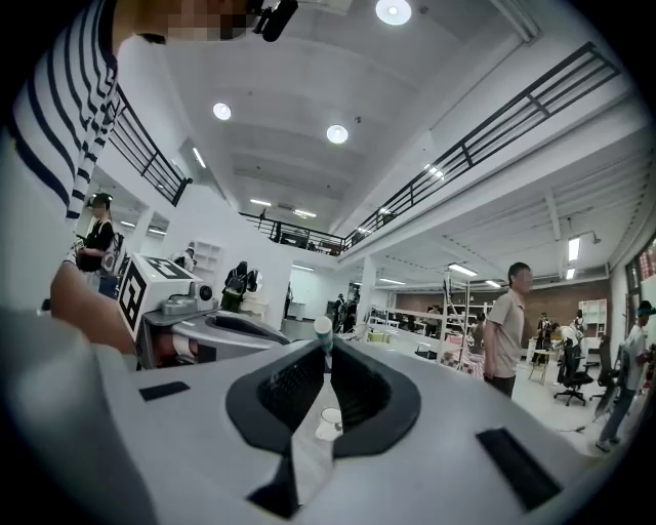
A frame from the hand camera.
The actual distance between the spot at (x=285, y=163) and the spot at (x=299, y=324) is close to 597cm.
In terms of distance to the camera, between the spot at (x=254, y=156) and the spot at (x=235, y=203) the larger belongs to the spot at (x=235, y=203).
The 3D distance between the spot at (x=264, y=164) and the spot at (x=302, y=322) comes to 636cm.
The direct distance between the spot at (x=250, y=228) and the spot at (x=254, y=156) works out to 346cm.
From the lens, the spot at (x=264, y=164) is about 527cm away.
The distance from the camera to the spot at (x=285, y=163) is 519cm.
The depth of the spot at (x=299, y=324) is 519cm.
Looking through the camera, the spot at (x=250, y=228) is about 375cm away.
